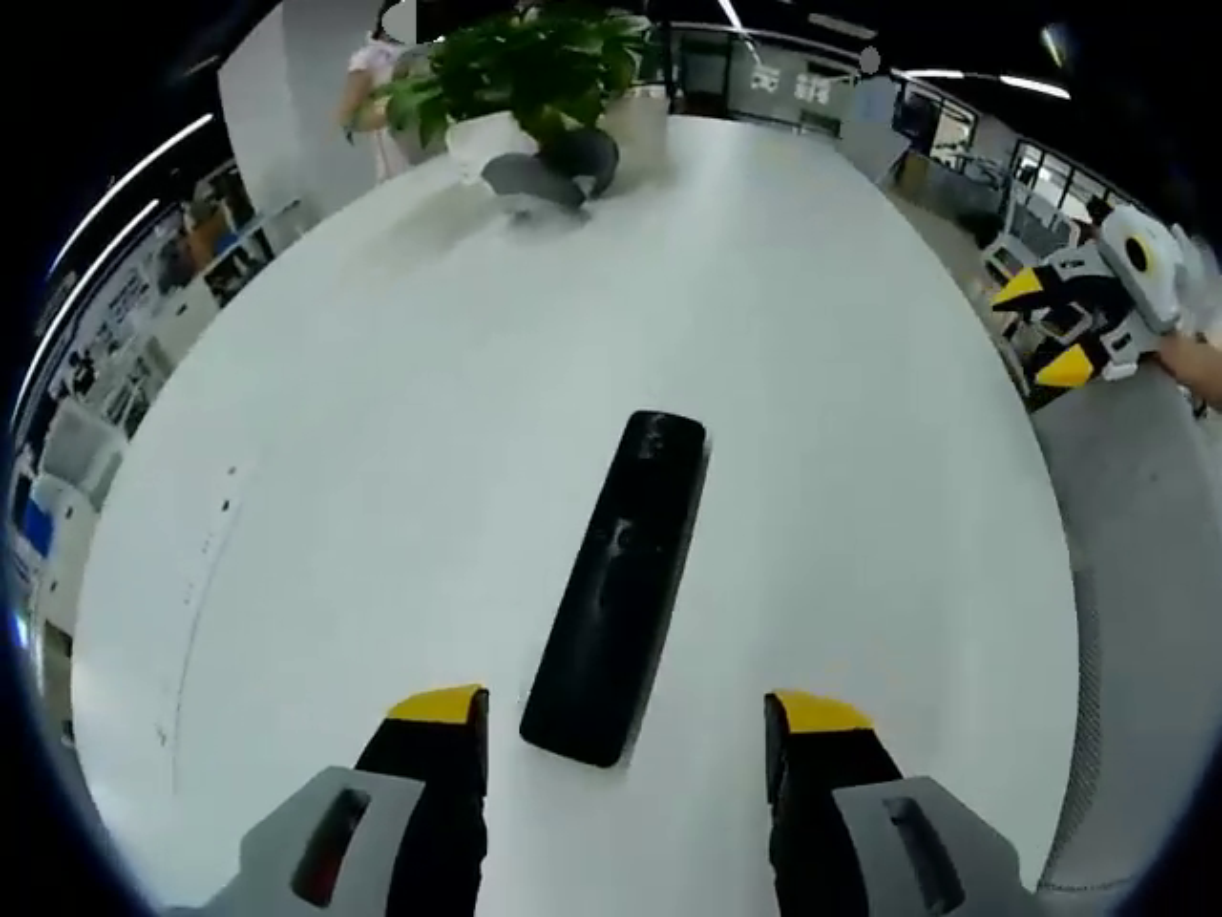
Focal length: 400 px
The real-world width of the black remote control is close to 3.9 cm.
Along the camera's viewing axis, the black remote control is 13.3 cm out.
